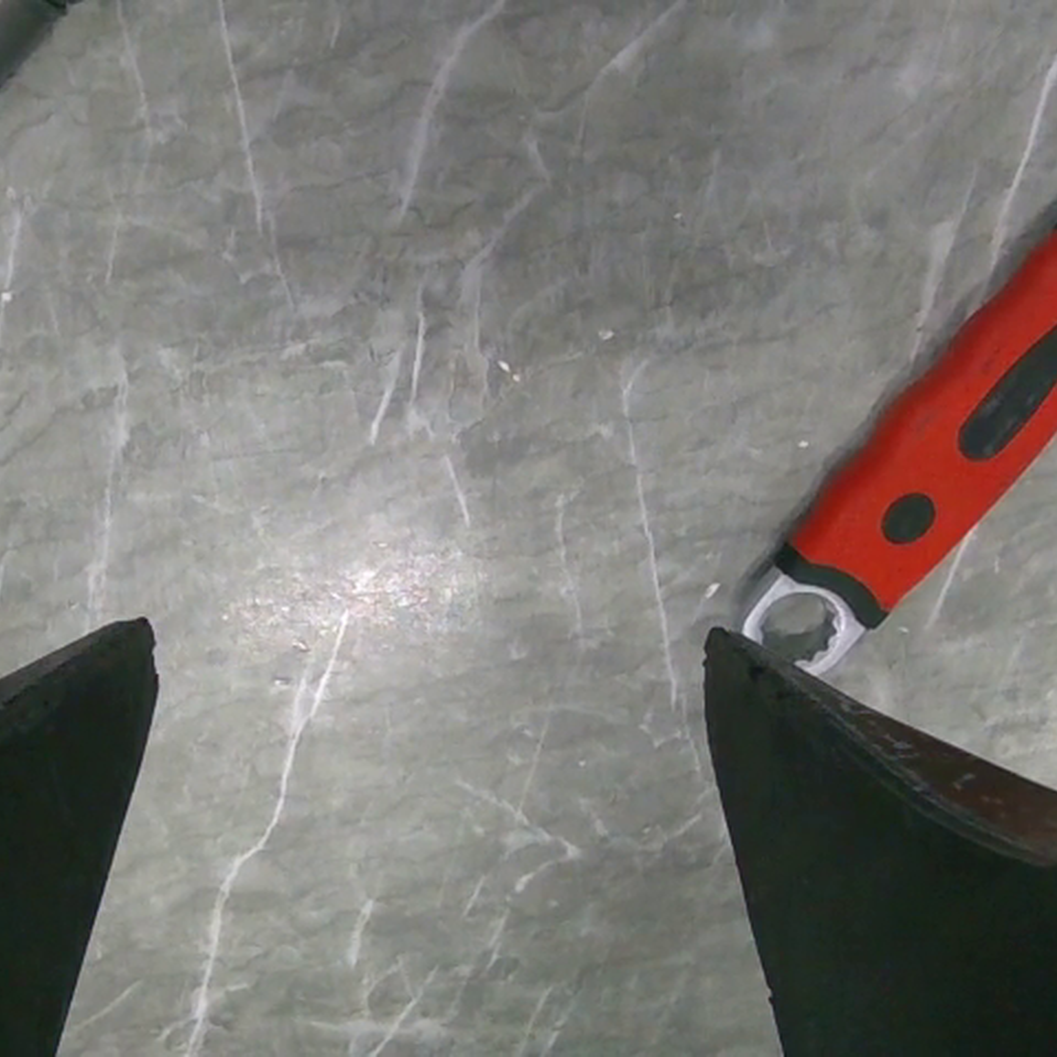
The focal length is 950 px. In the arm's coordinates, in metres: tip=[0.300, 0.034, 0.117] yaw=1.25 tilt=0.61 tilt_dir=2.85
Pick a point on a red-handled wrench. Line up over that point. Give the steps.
Red-handled wrench: at (963, 430)
Spot straight below the gripper: (450, 487)
Offset right in the image ≈ 0.125 m
Offset up in the image ≈ 0.020 m
Image right, in the arm's axes = (cos(yaw), sin(yaw)) = (cos(1.25), sin(1.25)) = (0.315, 0.949)
Image up, in the arm's axes = (-sin(yaw), cos(yaw)) = (-0.949, 0.315)
Move = offset right * image right + offset up * image up = 0.125 * (0.315, 0.949) + 0.020 * (-0.949, 0.315) = (0.020, 0.125) m
Target = tip + move = (0.300, 0.034) + (0.020, 0.125) = (0.320, 0.159) m
Distance to move = sqrt(0.020^2 + 0.125^2) = 0.127 m
Lined up already (within 0.02 m)? 0.127 >= 0.02, so no
